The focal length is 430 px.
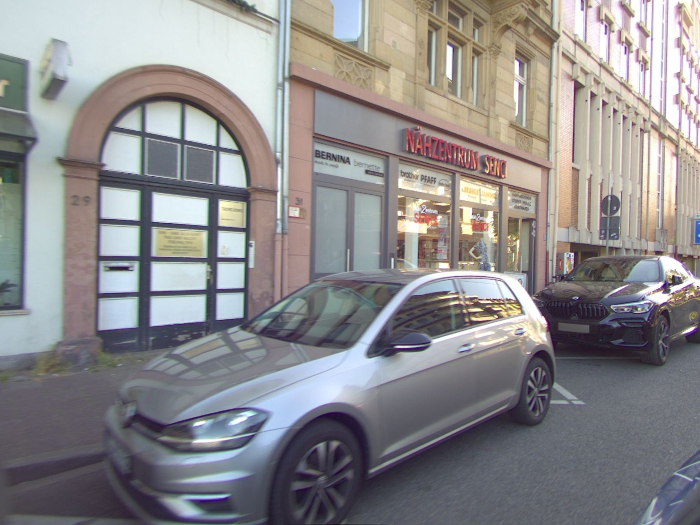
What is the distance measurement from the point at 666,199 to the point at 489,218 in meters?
18.5

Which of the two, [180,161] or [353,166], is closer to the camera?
[180,161]

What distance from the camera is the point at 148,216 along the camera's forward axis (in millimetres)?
6134

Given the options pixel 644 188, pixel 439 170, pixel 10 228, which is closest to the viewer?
pixel 10 228

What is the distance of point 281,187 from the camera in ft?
24.1

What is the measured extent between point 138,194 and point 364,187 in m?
4.33

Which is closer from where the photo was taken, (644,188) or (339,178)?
(339,178)

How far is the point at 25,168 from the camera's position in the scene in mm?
5011

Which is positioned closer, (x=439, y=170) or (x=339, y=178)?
(x=339, y=178)

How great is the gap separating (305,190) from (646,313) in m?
5.64

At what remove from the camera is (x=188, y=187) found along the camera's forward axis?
6.54 meters

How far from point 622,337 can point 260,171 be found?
240 inches

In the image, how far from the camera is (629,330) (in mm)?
6602

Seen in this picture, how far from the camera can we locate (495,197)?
1252 cm

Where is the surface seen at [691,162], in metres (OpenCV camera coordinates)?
(21.99, -6.20, 28.46)

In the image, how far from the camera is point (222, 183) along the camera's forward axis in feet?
22.5

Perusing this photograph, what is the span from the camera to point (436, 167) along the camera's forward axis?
10553 mm

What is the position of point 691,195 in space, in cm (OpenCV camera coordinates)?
(2192, -416, 2843)

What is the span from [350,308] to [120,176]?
149 inches

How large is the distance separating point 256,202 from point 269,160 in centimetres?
72

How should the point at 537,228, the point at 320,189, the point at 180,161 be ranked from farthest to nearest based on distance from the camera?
the point at 537,228, the point at 320,189, the point at 180,161

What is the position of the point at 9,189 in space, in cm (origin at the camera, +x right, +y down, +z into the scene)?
(-441, -91, 549)

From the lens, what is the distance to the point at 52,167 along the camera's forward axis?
5225 mm
